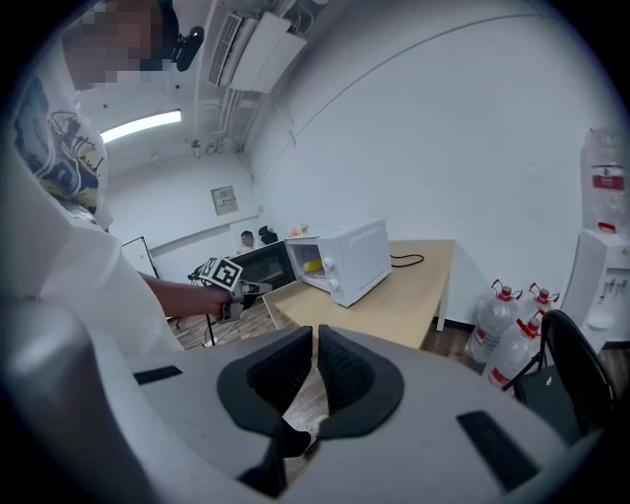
measured depth of the spot at pixel (206, 307)	29.1 cm
microwave pixel	(354, 257)
